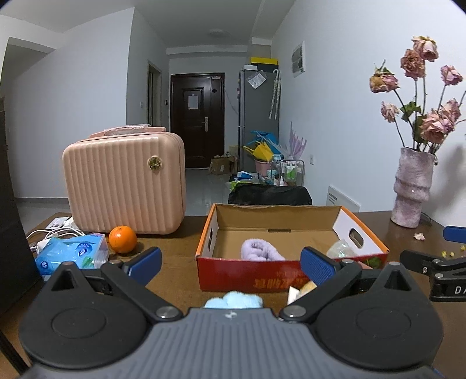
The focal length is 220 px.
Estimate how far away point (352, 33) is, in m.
0.927
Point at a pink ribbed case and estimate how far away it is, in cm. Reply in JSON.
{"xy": [125, 180], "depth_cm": 43.6}
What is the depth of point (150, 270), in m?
0.121
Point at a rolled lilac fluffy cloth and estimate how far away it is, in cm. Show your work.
Position in the image: (260, 250)
Edges: (240, 250), (277, 250)
Size in pixels = 277 − 240 = 37 px
Actual size ≈ 6.2 cm
Distance from the camera = focal length × actual size / size in pixels = 220 × 6.2 / 37 = 36.9 cm
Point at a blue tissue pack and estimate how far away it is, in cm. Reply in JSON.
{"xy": [73, 254], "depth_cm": 30.7}
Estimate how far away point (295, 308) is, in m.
0.062
